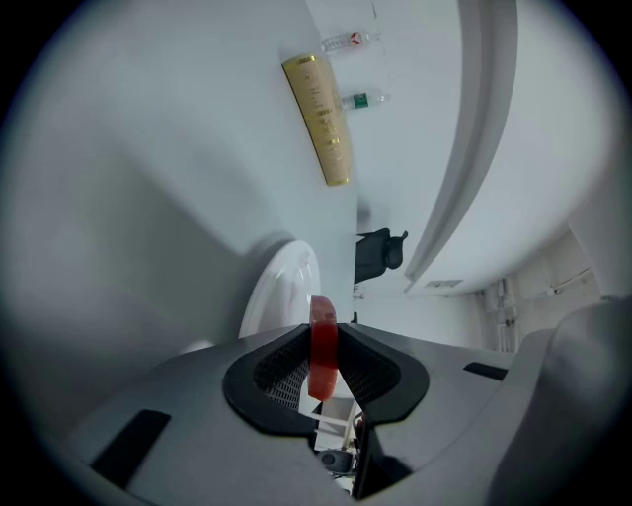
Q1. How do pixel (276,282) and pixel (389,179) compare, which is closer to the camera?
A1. pixel (276,282)

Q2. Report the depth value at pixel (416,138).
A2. 57.6 centimeters

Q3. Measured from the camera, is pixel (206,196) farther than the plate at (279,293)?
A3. no

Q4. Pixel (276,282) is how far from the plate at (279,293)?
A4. 1.2 centimeters

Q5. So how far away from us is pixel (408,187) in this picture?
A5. 85.6 centimeters

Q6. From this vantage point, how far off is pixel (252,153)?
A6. 10.0 centimeters

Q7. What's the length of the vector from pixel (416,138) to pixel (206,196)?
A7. 93.1 centimeters

